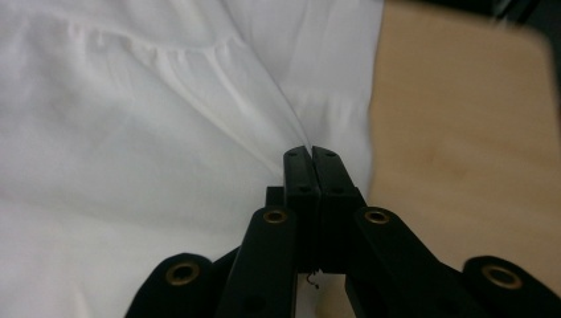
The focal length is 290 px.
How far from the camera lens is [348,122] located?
0.206m

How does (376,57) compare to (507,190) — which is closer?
(507,190)

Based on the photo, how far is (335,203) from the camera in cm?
8.0

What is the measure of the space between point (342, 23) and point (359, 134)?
0.136 m

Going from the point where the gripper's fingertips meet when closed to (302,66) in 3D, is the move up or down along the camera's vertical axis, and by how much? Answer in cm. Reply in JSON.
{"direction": "up", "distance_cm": 8.3}

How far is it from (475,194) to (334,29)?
0.602 feet

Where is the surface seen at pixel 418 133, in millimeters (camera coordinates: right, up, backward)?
(98, 18, -202)

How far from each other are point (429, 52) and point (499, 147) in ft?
0.352

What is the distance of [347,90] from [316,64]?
3.8 centimetres

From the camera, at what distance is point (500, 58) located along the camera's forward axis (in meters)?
0.254

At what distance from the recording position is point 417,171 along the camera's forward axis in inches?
7.26

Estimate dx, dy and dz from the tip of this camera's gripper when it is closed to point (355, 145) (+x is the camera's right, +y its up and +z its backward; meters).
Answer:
(0.042, 0.016, -0.082)

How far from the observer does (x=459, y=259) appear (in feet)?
0.505

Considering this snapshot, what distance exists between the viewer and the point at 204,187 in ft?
0.629

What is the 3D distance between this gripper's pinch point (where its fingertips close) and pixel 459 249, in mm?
109

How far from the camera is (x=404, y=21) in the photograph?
283 mm

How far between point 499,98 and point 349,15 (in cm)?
15.2

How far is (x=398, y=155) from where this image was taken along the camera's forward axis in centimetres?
19.1

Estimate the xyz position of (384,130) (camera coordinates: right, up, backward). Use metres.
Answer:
(0.074, 0.020, -0.203)

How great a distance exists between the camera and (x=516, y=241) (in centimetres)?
16.0

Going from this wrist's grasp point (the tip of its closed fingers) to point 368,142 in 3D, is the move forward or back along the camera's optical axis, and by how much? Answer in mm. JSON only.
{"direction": "forward", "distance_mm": 84}

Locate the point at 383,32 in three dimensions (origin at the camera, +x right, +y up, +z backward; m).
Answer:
(0.098, 0.119, -0.271)

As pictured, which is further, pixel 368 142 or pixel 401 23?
pixel 401 23

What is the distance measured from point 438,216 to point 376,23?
20.1 centimetres
